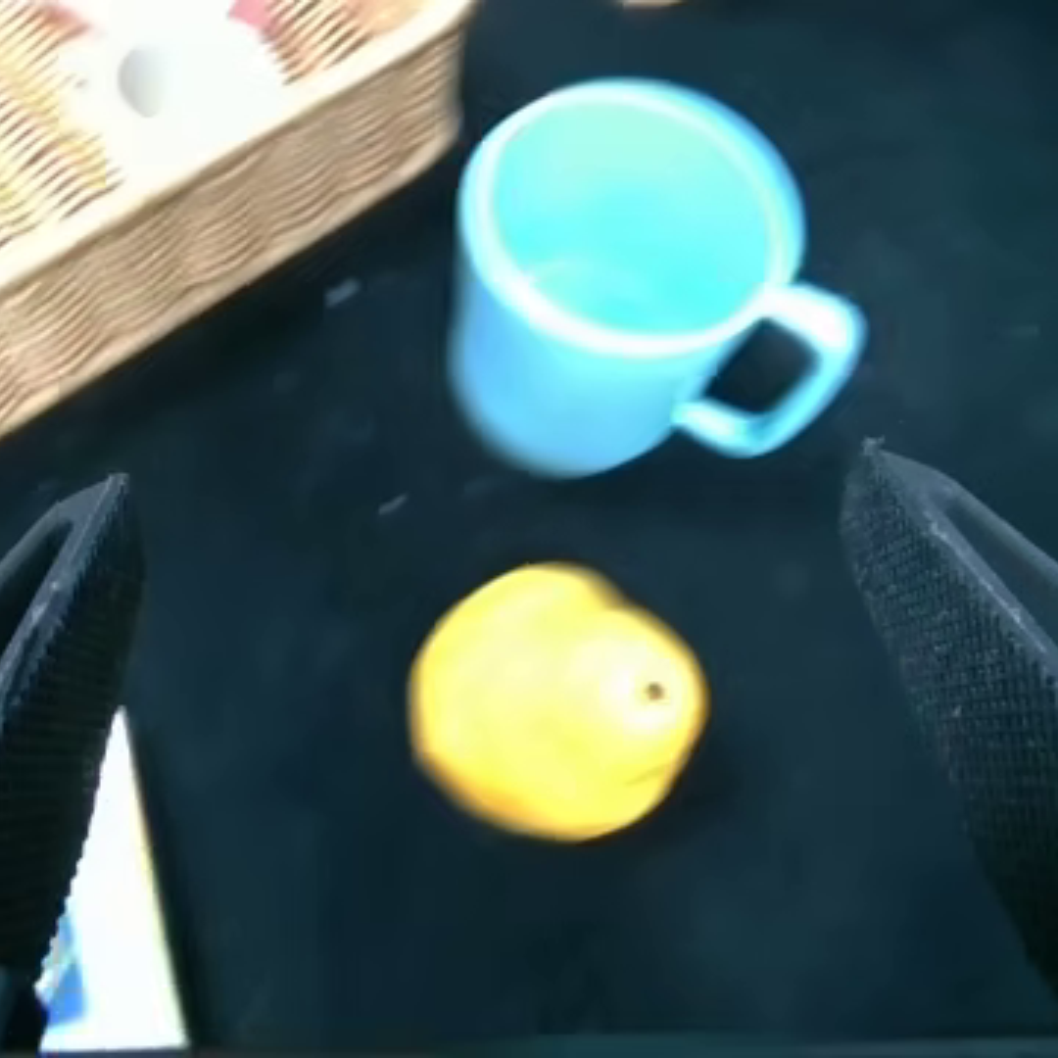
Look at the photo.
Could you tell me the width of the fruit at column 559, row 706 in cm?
7.1
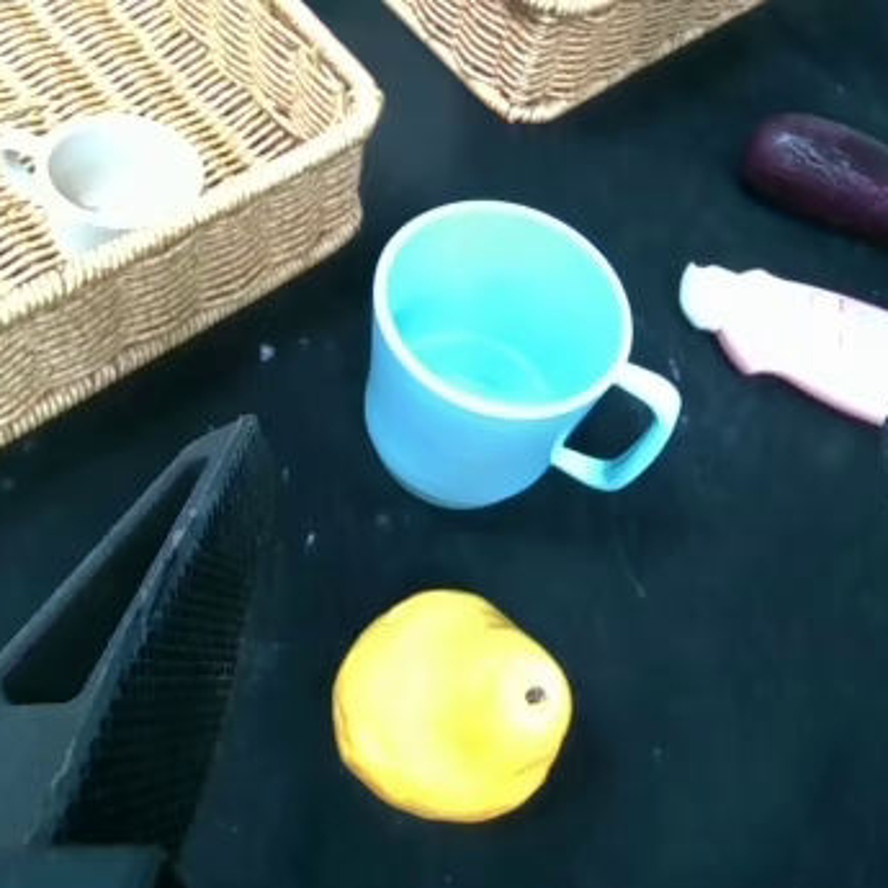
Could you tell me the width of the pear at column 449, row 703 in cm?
7.0
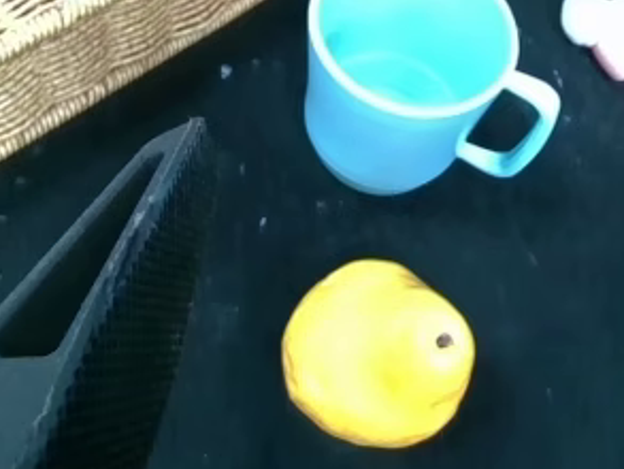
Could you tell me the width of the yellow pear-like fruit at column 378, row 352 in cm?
7.0
